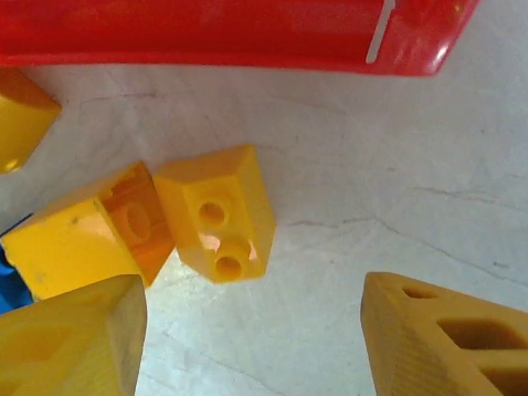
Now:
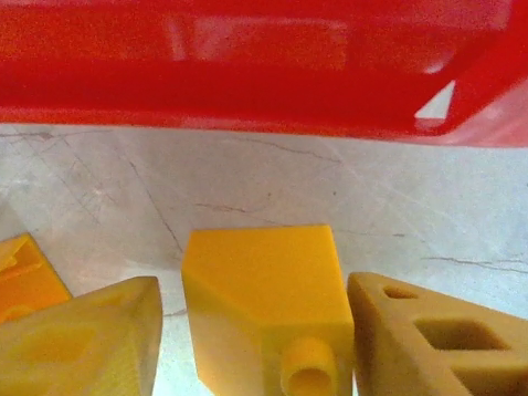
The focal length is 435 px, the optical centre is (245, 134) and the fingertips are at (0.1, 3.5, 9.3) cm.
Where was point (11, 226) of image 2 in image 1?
[126, 158]
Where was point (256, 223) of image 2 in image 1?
[289, 158]
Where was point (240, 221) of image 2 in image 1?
[277, 156]
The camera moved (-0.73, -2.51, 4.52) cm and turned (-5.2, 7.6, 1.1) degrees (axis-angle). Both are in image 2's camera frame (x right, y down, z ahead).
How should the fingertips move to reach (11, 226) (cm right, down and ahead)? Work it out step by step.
Same point in image 1: (126, 158)
Lens distortion: small
Without the rotation = (126, 158) rotated by (5.2, -7.6, -1.1) degrees = (62, 122)
Parallax in y = 122 - 226 = -104 px
Pixels from centre = 122 - 134 = -12 px
Depth = (focal length · move down - pixels from centre · move ahead) / parallax = (435 · (-2.51) - (-12) · 4.52) / (-104) = (-1091.85 - (-54.24)) / (-104) = -1037.61 / (-104) = 10.0 cm
Right of the camera = (x - centre x) · depth / focal length = (11 - 245) · 10.0 / 435 = -5.4 cm
Down from the camera = (y - centre y) · depth / focal length = (226 - 134) · 10.0 / 435 = 2.1 cm
From the fingertips = (right, down, depth) - fingertips = (-5.4, 2.1, 10.0) - (0.1, 3.5, 9.3) = (-5.5, -1.4, 0.7) cm
Would closing now pinch that exact spot? no
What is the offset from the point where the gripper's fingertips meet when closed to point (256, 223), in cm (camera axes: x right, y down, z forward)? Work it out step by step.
Same point in image 1: (289, 158)
Lens distortion: small
Without the rotation = (289, 158) rotated by (5.2, -7.6, -1.1) degrees = (231, 118)
Parallax in y = 118 - 223 = -105 px
Pixels from centre = 118 - 134 = -16 px
Depth = (focal length · move down - pixels from centre · move ahead) / parallax = (435 · (-2.51) - (-16) · 4.52) / (-105) = (-1091.85 - (-72.32)) / (-105) = -1019.53 / (-105) = 9.7 cm
Right of the camera = (x - centre x) · depth / focal length = (256 - 245) · 9.7 / 435 = 0.2 cm
Down from the camera = (y - centre y) · depth / focal length = (223 - 134) · 9.7 / 435 = 2.0 cm
From the fingertips = (right, down, depth) - fingertips = (0.2, 2.0, 9.7) - (0.1, 3.5, 9.3) = (0.1, -1.5, 0.4) cm
Would closing now pinch that exact spot? maybe
